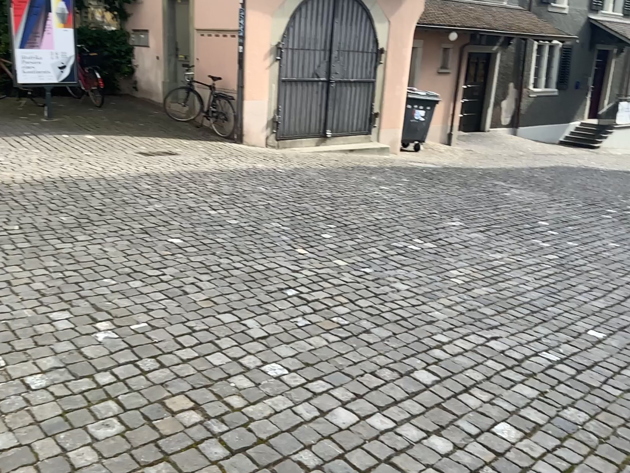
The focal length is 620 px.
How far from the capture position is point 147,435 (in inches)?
88.2

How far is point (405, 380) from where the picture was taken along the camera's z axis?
2.87 meters

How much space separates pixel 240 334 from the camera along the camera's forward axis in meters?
3.14

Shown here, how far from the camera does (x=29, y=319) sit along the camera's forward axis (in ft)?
9.92

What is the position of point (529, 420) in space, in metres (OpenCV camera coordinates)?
(0.91, 0.78, 2.66)

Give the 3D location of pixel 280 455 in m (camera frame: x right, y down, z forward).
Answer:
(-0.12, 0.79, 2.24)

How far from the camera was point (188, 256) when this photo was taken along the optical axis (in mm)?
4245

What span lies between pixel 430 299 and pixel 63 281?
2.25m

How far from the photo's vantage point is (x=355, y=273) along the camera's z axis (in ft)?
14.2

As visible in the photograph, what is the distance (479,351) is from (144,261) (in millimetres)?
2169

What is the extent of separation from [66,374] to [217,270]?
1556mm

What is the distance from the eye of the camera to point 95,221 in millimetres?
4846

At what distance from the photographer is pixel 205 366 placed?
278cm

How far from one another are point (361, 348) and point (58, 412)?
147cm

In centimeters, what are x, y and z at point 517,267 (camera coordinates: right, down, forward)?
(162, 25, 499)

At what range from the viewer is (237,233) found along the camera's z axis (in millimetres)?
4968
